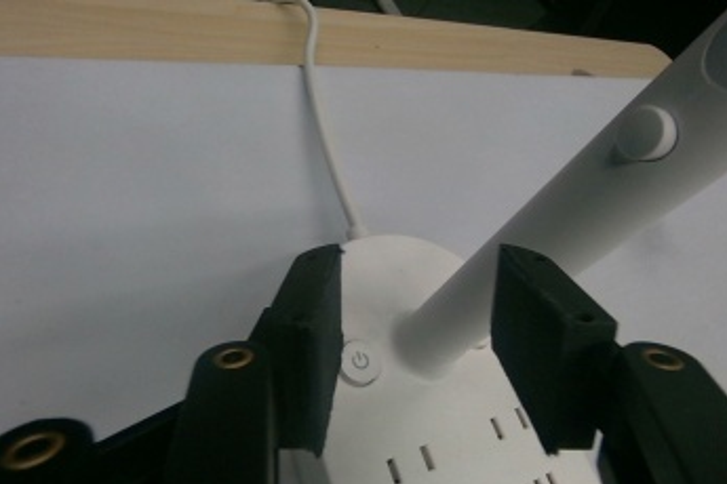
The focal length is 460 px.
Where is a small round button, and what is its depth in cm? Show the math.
Position in the image: (359, 367)
Edges: (361, 341), (361, 386)
Apparent size = 386 - 341 = 45 px
Physical size ~ 1.5 cm
Depth = focal length * physical size / apparent size = 460 * 1.5 / 45 = 15.3 cm
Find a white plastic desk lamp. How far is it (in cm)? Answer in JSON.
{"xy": [430, 438], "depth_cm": 15.5}
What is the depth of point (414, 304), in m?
0.182
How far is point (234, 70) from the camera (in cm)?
26.0
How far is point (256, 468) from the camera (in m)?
0.051
